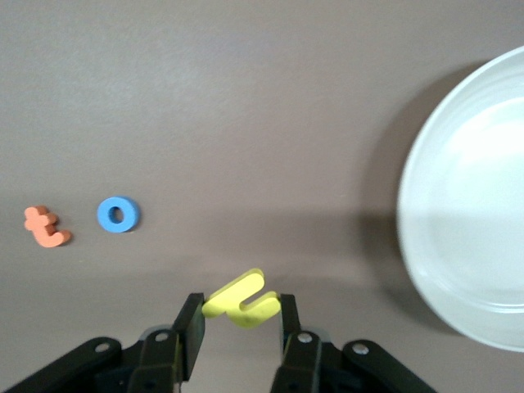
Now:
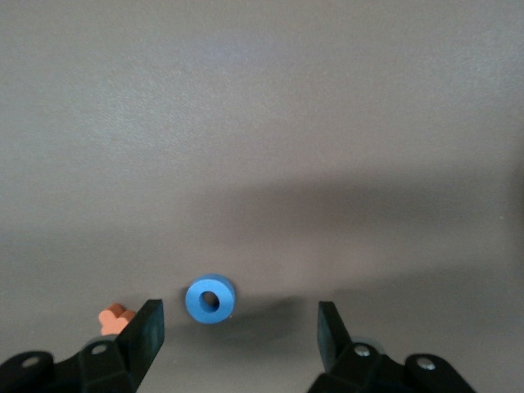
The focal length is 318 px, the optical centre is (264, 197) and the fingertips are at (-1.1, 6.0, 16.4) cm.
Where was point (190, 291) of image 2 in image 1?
[103, 203]
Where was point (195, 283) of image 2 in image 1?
[108, 198]
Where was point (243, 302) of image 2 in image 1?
[143, 221]
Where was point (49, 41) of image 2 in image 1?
out of view
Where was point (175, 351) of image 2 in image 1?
[81, 250]
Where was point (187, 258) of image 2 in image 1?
[106, 179]
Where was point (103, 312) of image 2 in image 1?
[29, 208]
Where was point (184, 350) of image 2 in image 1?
[90, 250]
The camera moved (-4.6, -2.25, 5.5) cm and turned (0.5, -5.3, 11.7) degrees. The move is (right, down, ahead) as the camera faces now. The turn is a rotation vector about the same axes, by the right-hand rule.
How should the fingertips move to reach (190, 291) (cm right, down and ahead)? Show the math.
In image 1: (103, 203)
Lens distortion: small
Corrected for the turn = (103, 203) rotated by (-0.5, 5.3, -11.7) degrees = (143, 234)
Parallax in y = 234 - 291 = -57 px
Pixels from centre = 234 - 197 = 37 px
Depth = (focal length · move down - pixels from centre · move ahead) / parallax = (318 · (-2.25) - 37 · 5.5) / (-57) = (-715.5 - 203.5) / (-57) = -919 / (-57) = 16.1 cm
Right of the camera = (x - centre x) · depth / focal length = (190 - 264) · 16.1 / 318 = -3.7 cm
Down from the camera = (y - centre y) · depth / focal length = (291 - 197) · 16.1 / 318 = 4.8 cm
From the fingertips = (right, down, depth) - fingertips = (-3.7, 4.8, 16.1) - (-1.1, 6.0, 16.4) = (-2.6, -1.2, -0.3) cm
Is that point where the fingertips would close? maybe
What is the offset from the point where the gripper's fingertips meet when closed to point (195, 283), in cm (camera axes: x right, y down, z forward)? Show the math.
In image 1: (108, 198)
Lens distortion: small
Corrected for the turn = (108, 198) rotated by (-0.5, 5.3, -11.7) degrees = (146, 228)
Parallax in y = 228 - 283 = -55 px
Pixels from centre = 228 - 197 = 31 px
Depth = (focal length · move down - pixels from centre · move ahead) / parallax = (318 · (-2.25) - 31 · 5.5) / (-55) = (-715.5 - 170.5) / (-55) = -886 / (-55) = 16.1 cm
Right of the camera = (x - centre x) · depth / focal length = (195 - 264) · 16.1 / 318 = -3.5 cm
Down from the camera = (y - centre y) · depth / focal length = (283 - 197) · 16.1 / 318 = 4.4 cm
From the fingertips = (right, down, depth) - fingertips = (-3.5, 4.4, 16.1) - (-1.1, 6.0, 16.4) = (-2.4, -1.6, -0.3) cm
Is that point where the fingertips would close? maybe
